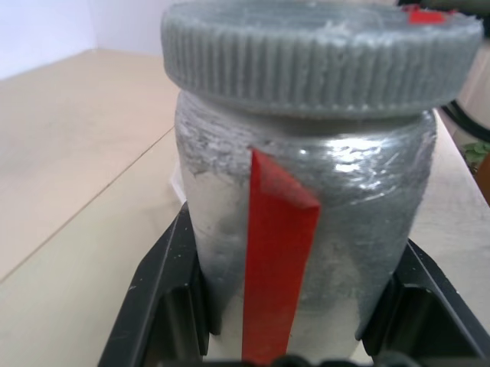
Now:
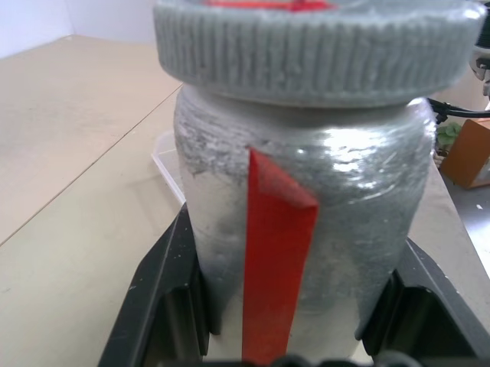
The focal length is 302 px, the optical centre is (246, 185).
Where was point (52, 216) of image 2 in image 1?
[63, 243]
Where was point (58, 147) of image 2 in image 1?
[74, 166]
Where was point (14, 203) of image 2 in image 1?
[25, 227]
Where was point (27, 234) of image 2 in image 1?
[35, 263]
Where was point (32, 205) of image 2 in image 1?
[43, 229]
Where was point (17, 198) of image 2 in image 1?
[28, 221]
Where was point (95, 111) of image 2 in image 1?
[113, 127]
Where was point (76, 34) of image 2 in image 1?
[100, 48]
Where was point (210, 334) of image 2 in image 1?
on the gripper
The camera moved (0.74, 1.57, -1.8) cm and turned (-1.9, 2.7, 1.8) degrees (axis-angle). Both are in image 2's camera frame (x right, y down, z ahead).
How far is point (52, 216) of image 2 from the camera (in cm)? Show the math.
Match in image 1: (63, 243)
Lens distortion: small
Without the rotation = (63, 243) rotated by (1.9, -2.7, -1.8) degrees = (46, 240)
Parallax in y = 240 - 216 = 24 px
Pixels from centre = 240 - 185 = 55 px
Depth = (focal length · move down - pixels from centre · move ahead) / parallax = (302 · 1.57 - 55 · (-1.8)) / 24 = (474.14 - (-99)) / 24 = 573.14 / 24 = 23.9 cm
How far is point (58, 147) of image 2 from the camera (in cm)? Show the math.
Match in image 1: (74, 166)
Lens distortion: small
Without the rotation = (74, 166) rotated by (1.9, -2.7, -1.8) degrees = (53, 161)
Parallax in y = 161 - 147 = 14 px
Pixels from centre = 161 - 185 = -24 px
Depth = (focal length · move down - pixels from centre · move ahead) / parallax = (302 · 1.57 - (-24) · (-1.8)) / 14 = (474.14 - 43.2) / 14 = 430.94 / 14 = 30.8 cm
